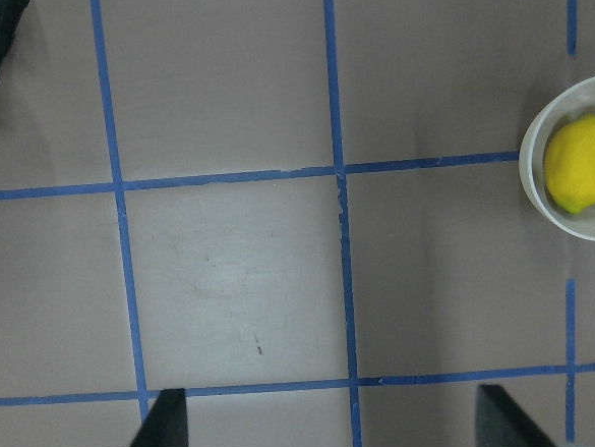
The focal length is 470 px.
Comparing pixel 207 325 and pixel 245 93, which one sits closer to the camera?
pixel 245 93

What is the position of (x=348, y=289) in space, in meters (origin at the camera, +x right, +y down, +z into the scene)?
(0.056, 0.073, 0.518)

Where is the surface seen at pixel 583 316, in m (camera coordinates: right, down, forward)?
(0.313, 0.101, 0.518)

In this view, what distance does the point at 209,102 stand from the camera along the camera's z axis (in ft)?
1.626

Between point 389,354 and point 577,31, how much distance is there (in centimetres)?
39.0

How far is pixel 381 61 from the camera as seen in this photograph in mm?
488

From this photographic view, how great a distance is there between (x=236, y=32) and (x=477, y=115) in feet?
0.866

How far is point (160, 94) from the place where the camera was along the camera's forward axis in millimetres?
496

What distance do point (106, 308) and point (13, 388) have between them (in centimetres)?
15.0

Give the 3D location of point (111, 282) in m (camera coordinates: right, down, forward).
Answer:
(-0.207, 0.066, 0.522)

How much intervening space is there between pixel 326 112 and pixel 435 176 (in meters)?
0.133

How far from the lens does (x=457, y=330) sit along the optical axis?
522 millimetres

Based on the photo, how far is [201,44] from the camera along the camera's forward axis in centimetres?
48.9

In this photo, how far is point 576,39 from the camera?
1.586ft

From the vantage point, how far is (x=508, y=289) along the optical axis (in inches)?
20.30

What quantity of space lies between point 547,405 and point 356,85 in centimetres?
41.4

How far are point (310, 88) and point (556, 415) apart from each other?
1.493 feet

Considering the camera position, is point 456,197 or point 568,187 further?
point 456,197

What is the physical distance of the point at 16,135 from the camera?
505mm

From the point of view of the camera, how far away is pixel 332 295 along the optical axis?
0.519 m
